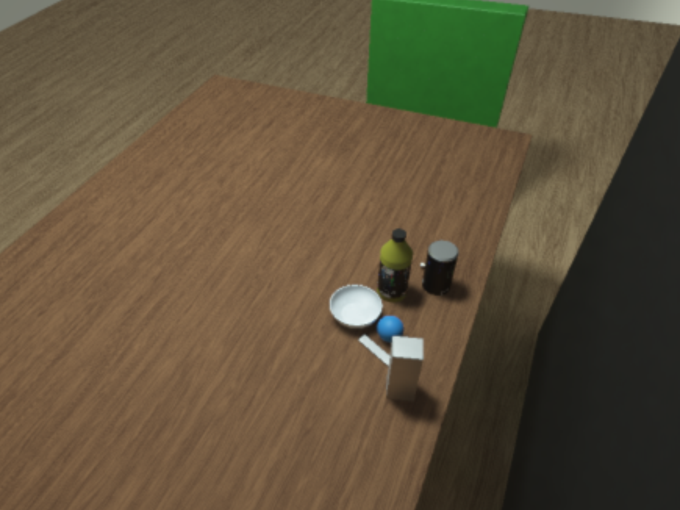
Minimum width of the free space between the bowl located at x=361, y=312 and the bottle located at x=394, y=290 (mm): 22 mm
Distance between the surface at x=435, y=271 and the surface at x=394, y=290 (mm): 98 mm
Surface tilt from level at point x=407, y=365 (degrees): 88°
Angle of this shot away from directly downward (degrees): 45°
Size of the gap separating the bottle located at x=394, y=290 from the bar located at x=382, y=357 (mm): 115 mm
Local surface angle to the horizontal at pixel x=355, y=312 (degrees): 1°
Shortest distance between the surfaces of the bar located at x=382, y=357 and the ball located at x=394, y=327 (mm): 17 mm
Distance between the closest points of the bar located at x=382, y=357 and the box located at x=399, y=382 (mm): 25 mm
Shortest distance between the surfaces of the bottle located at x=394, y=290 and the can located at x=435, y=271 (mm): 37 mm
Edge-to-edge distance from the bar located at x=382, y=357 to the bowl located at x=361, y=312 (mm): 17 mm
